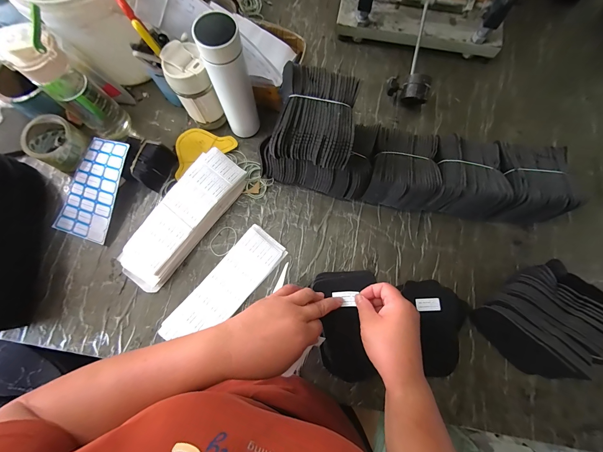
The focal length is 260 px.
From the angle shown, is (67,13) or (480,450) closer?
(67,13)

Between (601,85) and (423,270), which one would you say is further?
(601,85)

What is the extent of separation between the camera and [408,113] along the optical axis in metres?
0.59

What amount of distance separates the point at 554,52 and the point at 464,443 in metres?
0.87

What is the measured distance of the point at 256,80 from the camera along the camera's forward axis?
502 millimetres

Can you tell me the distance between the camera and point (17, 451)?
20.0 cm

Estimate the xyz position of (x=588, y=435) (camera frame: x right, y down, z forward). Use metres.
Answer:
(0.485, 0.354, 0.446)

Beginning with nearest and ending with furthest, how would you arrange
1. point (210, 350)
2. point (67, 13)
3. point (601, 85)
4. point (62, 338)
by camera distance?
1. point (210, 350)
2. point (67, 13)
3. point (62, 338)
4. point (601, 85)

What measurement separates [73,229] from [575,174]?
40.58 inches

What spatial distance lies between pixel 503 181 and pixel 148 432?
57.4 cm

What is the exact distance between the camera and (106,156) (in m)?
0.52

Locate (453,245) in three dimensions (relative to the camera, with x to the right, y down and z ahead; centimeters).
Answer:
(30.3, 4.0, 52.6)

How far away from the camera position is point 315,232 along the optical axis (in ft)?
1.75

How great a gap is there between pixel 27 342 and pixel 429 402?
657mm

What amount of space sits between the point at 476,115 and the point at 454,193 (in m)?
0.26

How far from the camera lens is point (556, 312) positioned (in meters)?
0.42

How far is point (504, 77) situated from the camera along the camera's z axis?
23.68 inches

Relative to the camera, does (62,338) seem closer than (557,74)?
Yes

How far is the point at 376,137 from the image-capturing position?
49.3 cm

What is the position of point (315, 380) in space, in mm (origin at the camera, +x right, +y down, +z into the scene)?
(25, 273, 467)

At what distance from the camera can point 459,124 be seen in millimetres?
580

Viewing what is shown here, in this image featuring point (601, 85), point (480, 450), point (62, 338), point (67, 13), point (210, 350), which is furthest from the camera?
point (601, 85)

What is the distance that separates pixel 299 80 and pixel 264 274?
1.124 ft
